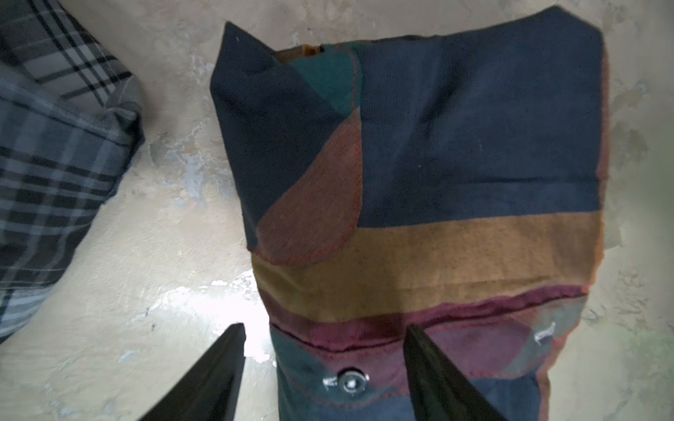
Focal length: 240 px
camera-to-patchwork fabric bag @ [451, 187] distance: 110mm
